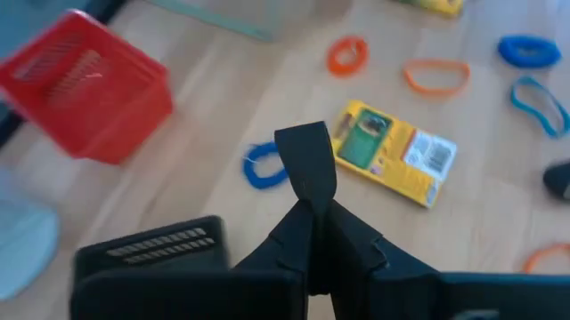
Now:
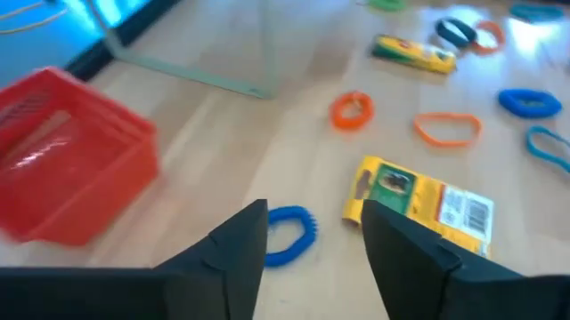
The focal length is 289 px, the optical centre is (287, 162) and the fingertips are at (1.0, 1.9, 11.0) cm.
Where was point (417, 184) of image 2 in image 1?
[391, 128]
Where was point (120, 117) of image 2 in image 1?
[138, 59]
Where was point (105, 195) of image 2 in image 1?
[132, 125]
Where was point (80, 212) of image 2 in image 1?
[114, 138]
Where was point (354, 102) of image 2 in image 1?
[350, 47]
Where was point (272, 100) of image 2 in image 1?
[275, 43]
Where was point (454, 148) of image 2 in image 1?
[438, 95]
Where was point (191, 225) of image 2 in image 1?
[200, 152]
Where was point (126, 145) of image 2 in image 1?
[145, 83]
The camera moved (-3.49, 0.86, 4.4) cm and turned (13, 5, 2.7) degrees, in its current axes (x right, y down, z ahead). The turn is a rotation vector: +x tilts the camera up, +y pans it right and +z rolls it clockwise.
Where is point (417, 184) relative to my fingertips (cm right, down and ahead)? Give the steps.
Same point in image 1: (391, 128)
Lens distortion: small
Without the rotation = (391, 128) rotated by (-13, -5, -2.7) degrees = (363, 190)
Disparity in x = 363 − 417 = -54 px
Pixels from centre = 363 − 287 = 76 px
Depth = (focal length × move right − pixels from centre × move ahead) / disparity = (289 × (-3.49) − 76 × 4.4) / (-54) = (-1008.61 − 334.4) / (-54) = -1343.01 / (-54) = 24.9 cm
Right of the camera = (x − centre x) × depth / focal length = (417 − 287) × 24.9 / 289 = 11.2 cm
Down from the camera = (y − centre y) × depth / focal length = (184 − 162) × 24.9 / 289 = 1.9 cm
From the fingertips = (right, down, depth) − fingertips = (11.2, 1.9, 24.9) − (1.0, 1.9, 11.0) = (10.2, 0.0, 13.9) cm
If I closed now, would that point be between the fingertips? no
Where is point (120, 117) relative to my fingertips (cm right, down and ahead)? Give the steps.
Same point in image 1: (138, 59)
Lens distortion: small
Without the rotation = (138, 59) rotated by (-13, -5, -2.7) degrees = (110, 133)
Disparity in y = 133 − 117 = 16 px
Pixels from centre = 133 − 162 = -29 px
Depth = (focal length × move down − pixels from centre × move ahead) / disparity = (289 × 0.86 − (-29) × 4.4) / 16 = (248.54 − (-127.6)) / 16 = 376.14 / 16 = 23.5 cm
Right of the camera ≈ -13.7 cm
Down from the camera ≈ -3.7 cm
From the fingertips = (right, down, depth) − fingertips = (-13.7, -3.7, 23.5) − (1.0, 1.9, 11.0) = (-14.7, -5.6, 12.5) cm
If I closed now, would that point be between the fingertips? no
